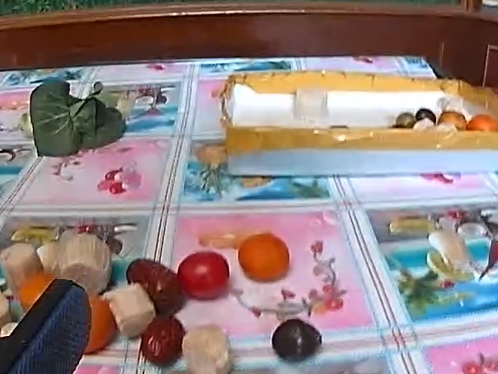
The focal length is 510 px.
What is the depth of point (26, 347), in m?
0.076
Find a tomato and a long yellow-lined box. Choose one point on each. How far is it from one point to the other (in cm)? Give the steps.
Tomato: pixel (204, 272), depth ≈ 29.3 cm
Long yellow-lined box: pixel (331, 112), depth ≈ 57.7 cm
Offset across the image ≈ 14.4 cm
Depth offset = 57.7 - 29.3 = 28.4 cm
Distance = √(offset across the image² + depth offset²) = √(14.4² + 28.4²) = 31.8 cm
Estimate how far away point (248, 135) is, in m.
0.421
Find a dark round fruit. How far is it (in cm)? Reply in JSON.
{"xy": [295, 339], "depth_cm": 25.6}
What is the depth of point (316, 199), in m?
0.414
